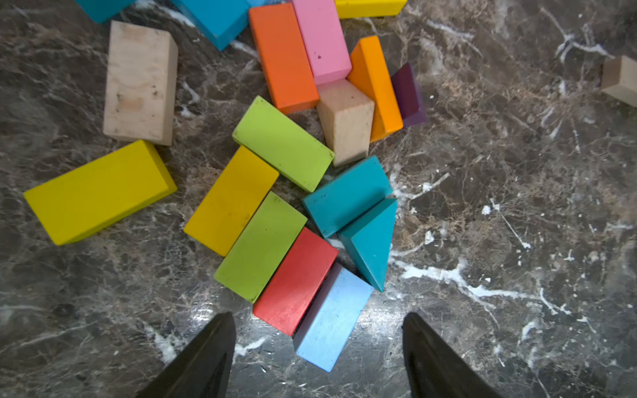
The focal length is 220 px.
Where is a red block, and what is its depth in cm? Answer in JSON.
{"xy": [297, 282], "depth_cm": 14.4}
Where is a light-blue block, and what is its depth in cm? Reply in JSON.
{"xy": [332, 319], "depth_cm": 15.1}
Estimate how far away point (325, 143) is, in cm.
16.5
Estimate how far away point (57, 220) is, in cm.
11.6
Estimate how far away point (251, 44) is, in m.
0.153
